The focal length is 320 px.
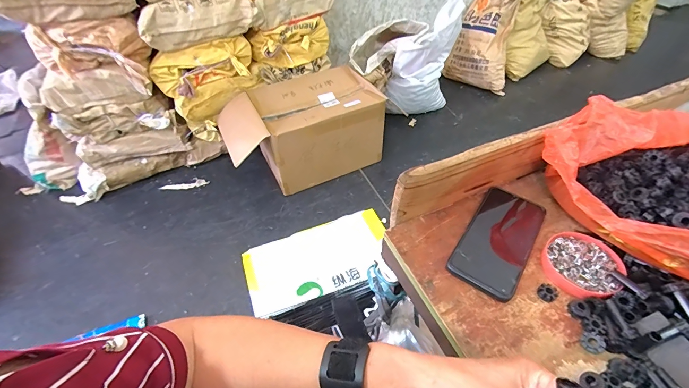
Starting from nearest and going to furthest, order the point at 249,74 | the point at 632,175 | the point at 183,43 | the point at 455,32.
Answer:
the point at 632,175
the point at 183,43
the point at 249,74
the point at 455,32

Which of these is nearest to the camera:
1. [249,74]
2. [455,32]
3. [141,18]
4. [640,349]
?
[640,349]

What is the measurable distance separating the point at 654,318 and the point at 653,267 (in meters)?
0.055

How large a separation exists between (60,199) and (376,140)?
1.755 meters

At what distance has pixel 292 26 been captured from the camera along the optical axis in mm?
1476

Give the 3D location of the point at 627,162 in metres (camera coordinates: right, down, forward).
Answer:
(0.366, -0.040, 0.415)

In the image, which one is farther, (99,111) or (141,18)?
(99,111)

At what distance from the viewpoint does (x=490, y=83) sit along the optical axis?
210.9cm

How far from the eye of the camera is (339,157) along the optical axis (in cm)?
154.1

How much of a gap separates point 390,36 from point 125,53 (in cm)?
129.5

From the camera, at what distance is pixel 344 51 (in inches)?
79.14

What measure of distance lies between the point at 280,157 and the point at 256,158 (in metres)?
0.423

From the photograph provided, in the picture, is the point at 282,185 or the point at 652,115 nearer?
the point at 652,115

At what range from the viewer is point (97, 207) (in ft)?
5.363

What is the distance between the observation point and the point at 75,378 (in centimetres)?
18.2

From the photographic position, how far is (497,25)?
1.997m

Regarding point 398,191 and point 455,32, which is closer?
point 398,191

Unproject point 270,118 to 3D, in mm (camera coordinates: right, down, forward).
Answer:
(-340, -347, 1474)

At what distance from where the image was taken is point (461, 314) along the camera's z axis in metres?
0.350

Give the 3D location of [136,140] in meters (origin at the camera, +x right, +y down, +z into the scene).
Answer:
(-1.038, -0.269, 1.604)

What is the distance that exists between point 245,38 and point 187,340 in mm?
1417

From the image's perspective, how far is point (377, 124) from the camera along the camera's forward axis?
4.981 feet

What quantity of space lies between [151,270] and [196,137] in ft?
2.365
